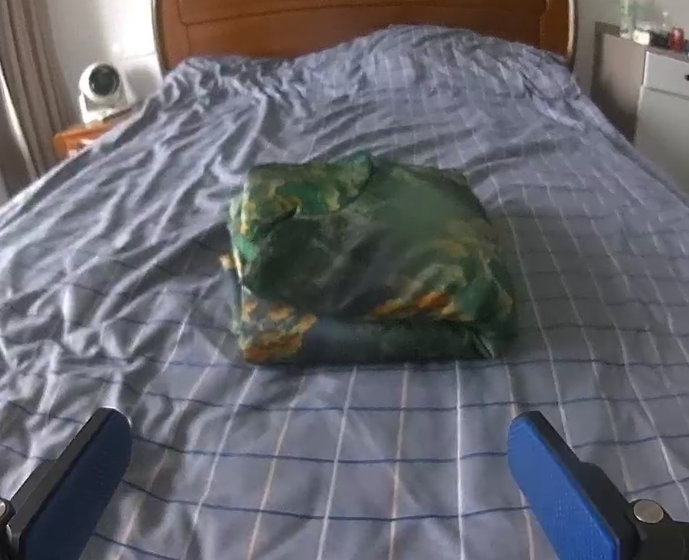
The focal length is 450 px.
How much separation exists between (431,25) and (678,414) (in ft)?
5.444

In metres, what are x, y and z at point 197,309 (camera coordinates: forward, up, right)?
(0.418, -0.029, -0.142)

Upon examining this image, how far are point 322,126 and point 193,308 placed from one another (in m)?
0.723

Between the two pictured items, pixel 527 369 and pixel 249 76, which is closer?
pixel 527 369

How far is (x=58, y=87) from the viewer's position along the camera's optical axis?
6.236ft

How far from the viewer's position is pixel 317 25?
162.0 centimetres

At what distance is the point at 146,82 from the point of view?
1.944 m

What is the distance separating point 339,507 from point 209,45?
1.945m

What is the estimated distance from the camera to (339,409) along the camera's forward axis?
0.297 meters

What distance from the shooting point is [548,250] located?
0.470 m

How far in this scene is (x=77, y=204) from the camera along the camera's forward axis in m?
0.678

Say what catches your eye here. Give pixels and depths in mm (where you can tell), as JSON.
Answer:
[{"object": "folded green patterned garment", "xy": [365, 262]}, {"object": "blue checked cover", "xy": [392, 531], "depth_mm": 219}]

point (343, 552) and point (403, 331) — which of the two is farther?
point (403, 331)

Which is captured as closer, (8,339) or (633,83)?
(8,339)

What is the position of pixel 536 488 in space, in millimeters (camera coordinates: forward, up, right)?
(86, -46, 43)

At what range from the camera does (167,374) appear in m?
0.350

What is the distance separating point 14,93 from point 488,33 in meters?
2.171

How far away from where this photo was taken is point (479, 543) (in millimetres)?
205
